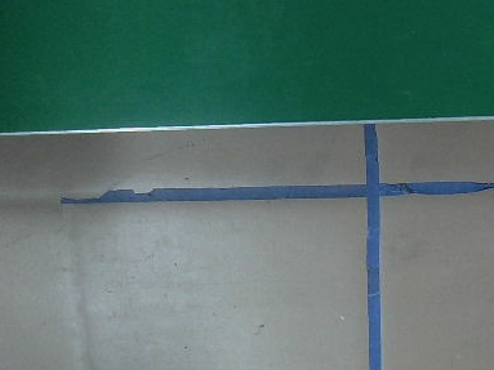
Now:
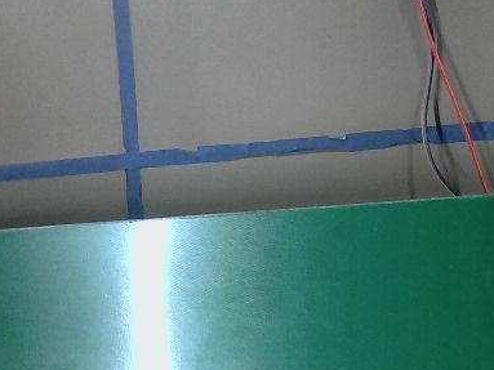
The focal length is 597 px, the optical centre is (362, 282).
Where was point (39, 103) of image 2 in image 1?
out of view
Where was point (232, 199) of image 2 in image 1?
out of view
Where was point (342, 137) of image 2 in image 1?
out of view
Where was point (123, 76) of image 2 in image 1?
out of view
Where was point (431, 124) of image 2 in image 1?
out of view
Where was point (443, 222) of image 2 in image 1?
out of view
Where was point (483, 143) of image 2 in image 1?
out of view
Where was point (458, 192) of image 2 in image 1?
out of view
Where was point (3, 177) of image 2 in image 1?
out of view
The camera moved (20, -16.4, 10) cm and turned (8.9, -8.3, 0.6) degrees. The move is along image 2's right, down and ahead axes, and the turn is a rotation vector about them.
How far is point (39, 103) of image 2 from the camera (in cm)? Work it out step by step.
In image 1: out of view, so can't triangulate
Depth ≈ 36.7 cm
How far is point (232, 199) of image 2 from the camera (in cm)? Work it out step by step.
In image 1: out of view, so can't triangulate
Depth ≈ 35.1 cm
